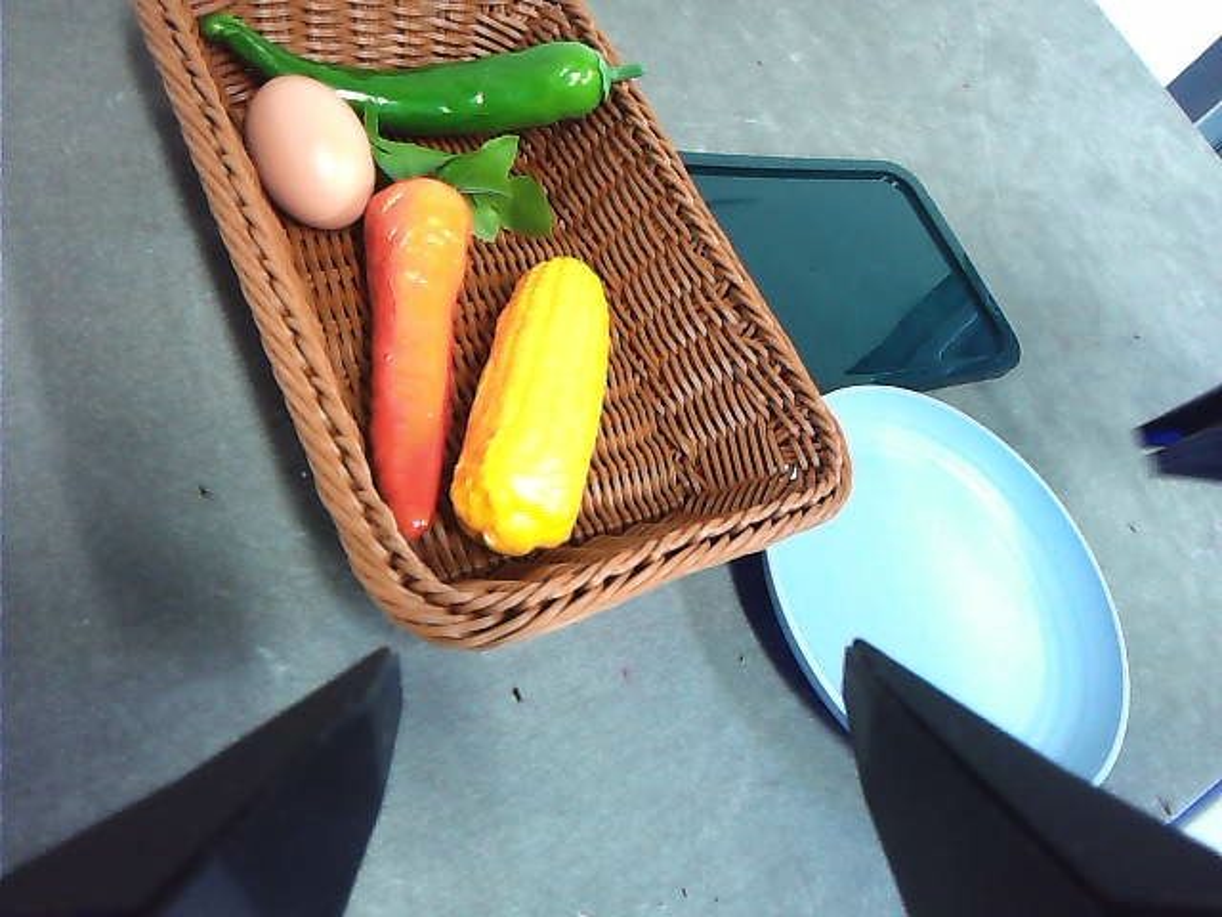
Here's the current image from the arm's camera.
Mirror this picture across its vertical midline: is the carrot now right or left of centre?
Right

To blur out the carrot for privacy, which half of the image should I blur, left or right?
Left

